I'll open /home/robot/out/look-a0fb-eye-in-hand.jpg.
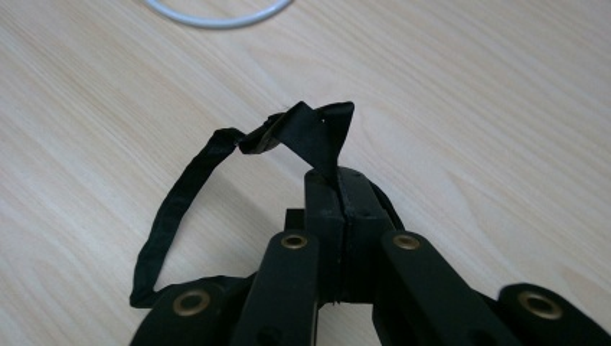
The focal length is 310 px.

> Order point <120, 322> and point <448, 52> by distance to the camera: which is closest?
point <120, 322>
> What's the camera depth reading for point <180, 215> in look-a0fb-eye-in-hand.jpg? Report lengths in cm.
17.8 cm
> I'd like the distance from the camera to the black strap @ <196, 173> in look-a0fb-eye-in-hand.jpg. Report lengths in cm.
18.6 cm
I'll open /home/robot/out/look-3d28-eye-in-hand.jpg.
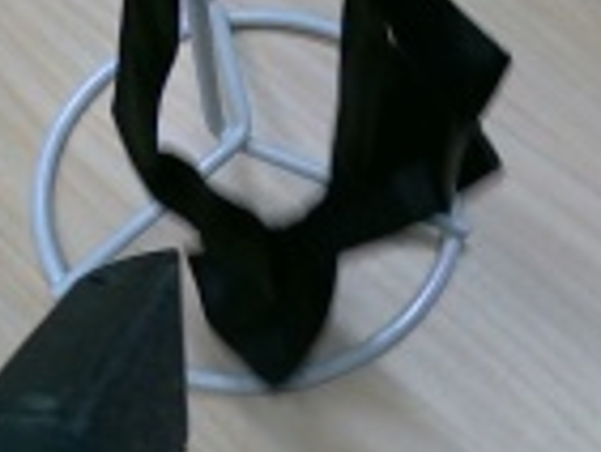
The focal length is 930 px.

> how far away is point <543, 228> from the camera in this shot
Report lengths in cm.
29.4 cm
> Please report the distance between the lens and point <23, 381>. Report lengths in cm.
7.4 cm
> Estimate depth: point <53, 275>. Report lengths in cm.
28.4 cm
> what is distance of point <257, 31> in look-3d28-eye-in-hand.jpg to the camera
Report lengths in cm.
32.9 cm
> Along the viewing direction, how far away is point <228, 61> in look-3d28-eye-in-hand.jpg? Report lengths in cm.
30.0 cm
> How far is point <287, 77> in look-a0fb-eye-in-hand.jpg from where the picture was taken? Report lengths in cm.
21.0 cm
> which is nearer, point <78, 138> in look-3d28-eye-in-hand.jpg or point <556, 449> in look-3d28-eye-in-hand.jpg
point <556, 449> in look-3d28-eye-in-hand.jpg
